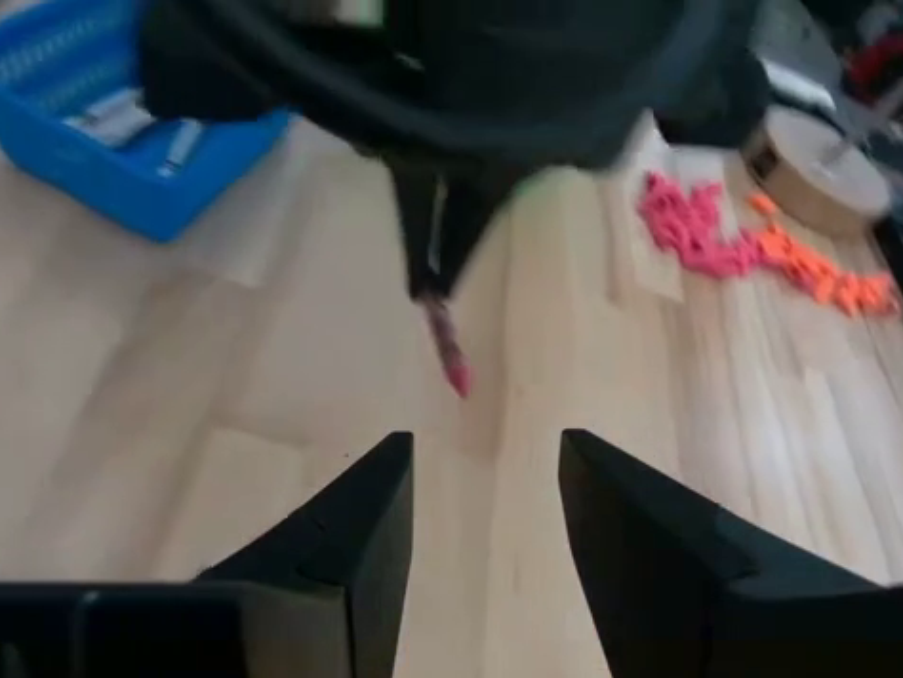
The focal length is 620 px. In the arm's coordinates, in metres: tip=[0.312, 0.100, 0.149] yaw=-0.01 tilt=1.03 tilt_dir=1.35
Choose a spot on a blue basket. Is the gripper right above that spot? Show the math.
Blue basket: pixel (44, 63)
Going straight down, the gripper lands at: (317, 638)
Error right in the picture ≈ -0.171 m
Error up in the picture ≈ 0.238 m
Picture right, in the arm's axes = (cos(yaw), sin(yaw)) = (cos(-0.01), sin(-0.01)) = (1.000, -0.010)
Picture up, in the arm's axes = (-sin(yaw), cos(yaw)) = (0.010, 1.000)
Move = error right * picture right + error up * picture up = -0.171 * (1.000, -0.010) + 0.238 * (0.010, 1.000) = (-0.169, 0.240) m
New position = tip + move = (0.312, 0.100) + (-0.169, 0.240) = (0.143, 0.340) m
Distance to move = sqrt((-0.169)^2 + 0.240^2) = 0.294 m
Lined up (within 0.02 m)? 0.294 >= 0.02, so no
